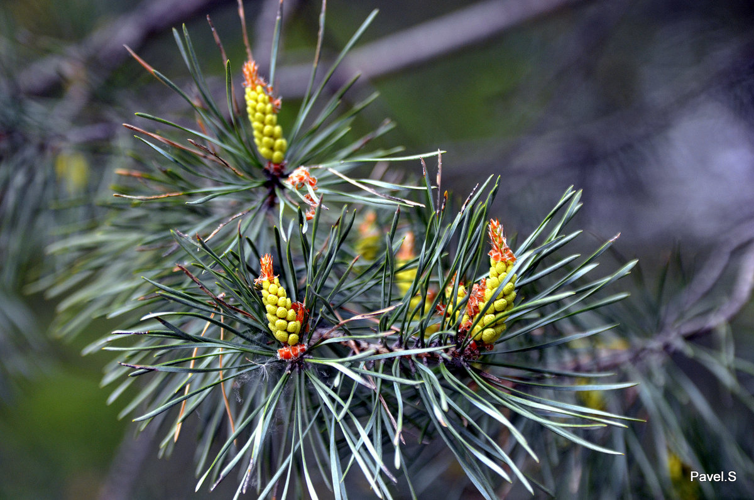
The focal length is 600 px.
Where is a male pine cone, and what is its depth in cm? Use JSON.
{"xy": [263, 115], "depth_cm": 15.9}
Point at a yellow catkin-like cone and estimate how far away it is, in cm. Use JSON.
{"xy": [491, 284], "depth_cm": 13.4}
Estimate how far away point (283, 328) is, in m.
0.139
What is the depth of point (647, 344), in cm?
22.1
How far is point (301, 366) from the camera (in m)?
0.142
